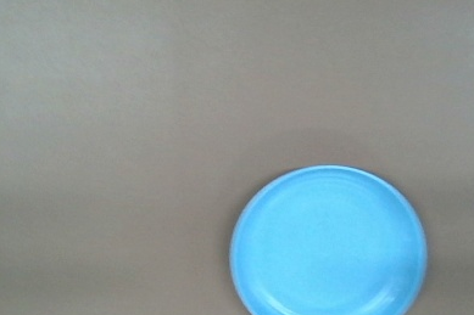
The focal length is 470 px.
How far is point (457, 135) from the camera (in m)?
0.477
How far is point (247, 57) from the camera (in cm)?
46.9
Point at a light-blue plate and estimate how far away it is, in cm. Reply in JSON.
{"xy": [329, 241], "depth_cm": 50.7}
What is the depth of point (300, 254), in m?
0.513
